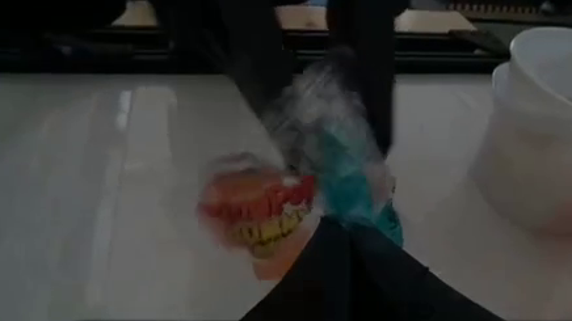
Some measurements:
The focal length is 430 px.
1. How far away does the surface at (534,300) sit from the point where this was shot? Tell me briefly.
Looks like 11.1 inches.
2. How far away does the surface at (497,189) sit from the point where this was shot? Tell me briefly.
Looks like 13.4 inches.
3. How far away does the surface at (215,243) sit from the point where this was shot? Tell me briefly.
Looks like 11.6 inches.
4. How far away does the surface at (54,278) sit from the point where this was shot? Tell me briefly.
Looks like 10.4 inches.
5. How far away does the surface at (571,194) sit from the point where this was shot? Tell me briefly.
Looks like 11.6 inches.
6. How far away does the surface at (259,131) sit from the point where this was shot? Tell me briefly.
Looks like 15.2 inches.
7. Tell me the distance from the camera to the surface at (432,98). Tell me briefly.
About 18.0 inches from the camera.
